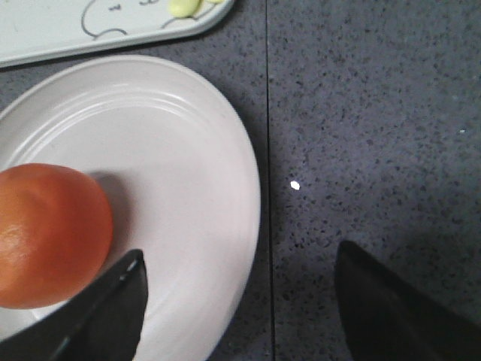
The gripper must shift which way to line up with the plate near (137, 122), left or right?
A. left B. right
A
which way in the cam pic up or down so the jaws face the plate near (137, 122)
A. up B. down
A
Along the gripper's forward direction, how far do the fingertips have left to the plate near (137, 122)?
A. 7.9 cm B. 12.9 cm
B
